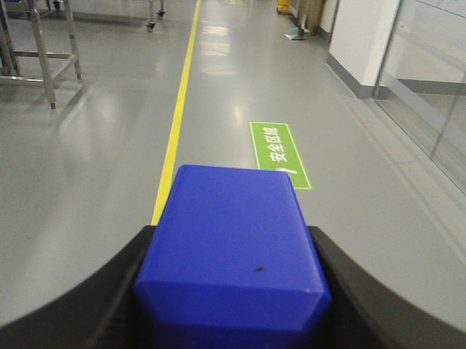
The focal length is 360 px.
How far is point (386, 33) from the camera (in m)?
2.739
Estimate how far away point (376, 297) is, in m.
0.080
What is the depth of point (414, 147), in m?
2.365
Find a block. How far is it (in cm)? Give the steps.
Position in the image: (230, 278)
Edge pixels: (145, 257), (317, 257)
Size in the image = 317 − 145 = 172 px
Real size ≈ 4.6 cm
Depth = focal length × real size / size in the image = 360 × 4.6 / 172 = 9.6 cm
